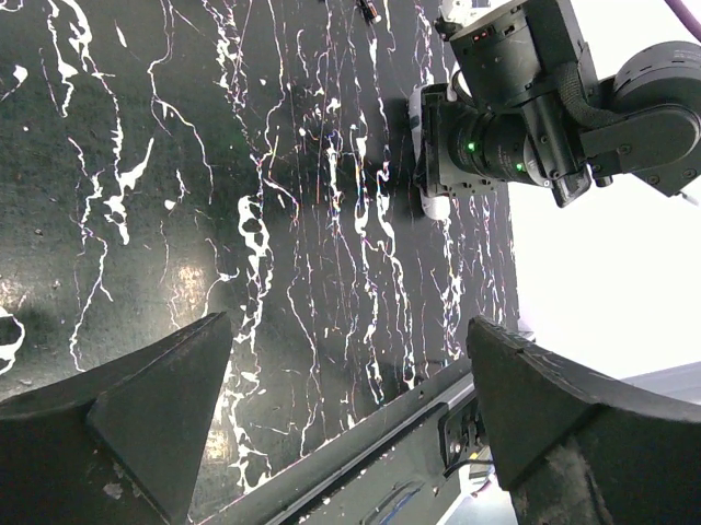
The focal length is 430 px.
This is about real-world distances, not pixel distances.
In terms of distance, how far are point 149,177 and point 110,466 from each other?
0.205 metres

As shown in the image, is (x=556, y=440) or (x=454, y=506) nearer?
(x=556, y=440)

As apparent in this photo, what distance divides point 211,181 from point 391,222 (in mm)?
212

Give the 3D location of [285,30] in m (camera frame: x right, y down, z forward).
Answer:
(-0.053, -0.189, 0.338)

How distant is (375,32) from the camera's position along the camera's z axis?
440mm

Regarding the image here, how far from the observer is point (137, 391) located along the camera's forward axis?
8.4cm

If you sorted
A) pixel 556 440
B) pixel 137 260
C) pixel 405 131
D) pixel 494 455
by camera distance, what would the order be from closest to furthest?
pixel 556 440 → pixel 494 455 → pixel 137 260 → pixel 405 131

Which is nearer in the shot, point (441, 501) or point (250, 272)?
point (250, 272)

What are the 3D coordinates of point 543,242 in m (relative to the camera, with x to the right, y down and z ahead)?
(0.352, -0.045, 0.780)

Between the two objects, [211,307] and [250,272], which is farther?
[250,272]

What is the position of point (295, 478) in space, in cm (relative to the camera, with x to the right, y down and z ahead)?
(-4.3, 16.2, 32.4)

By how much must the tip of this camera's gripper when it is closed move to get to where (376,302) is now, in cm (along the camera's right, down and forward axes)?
(2.5, 1.5, 26.6)

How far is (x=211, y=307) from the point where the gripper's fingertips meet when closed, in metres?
0.153

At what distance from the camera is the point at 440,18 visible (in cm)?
36.3

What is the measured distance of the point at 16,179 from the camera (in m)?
0.196

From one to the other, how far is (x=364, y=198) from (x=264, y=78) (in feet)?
0.464

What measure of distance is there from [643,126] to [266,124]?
0.243 metres

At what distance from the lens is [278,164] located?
0.325 meters

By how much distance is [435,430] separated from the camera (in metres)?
0.489

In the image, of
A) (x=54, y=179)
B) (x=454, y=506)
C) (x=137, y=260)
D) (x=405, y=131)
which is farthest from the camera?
(x=454, y=506)

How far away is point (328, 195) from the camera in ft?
1.209

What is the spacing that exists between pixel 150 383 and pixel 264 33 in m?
0.307

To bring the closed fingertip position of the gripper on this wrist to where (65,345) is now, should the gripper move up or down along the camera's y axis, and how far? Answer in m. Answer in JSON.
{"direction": "down", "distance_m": 0.019}

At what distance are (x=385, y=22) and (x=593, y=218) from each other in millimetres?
498

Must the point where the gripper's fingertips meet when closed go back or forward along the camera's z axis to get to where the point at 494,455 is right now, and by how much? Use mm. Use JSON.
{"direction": "back", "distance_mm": 30}

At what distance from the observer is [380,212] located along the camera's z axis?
1.409 ft

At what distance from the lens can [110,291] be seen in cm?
22.6
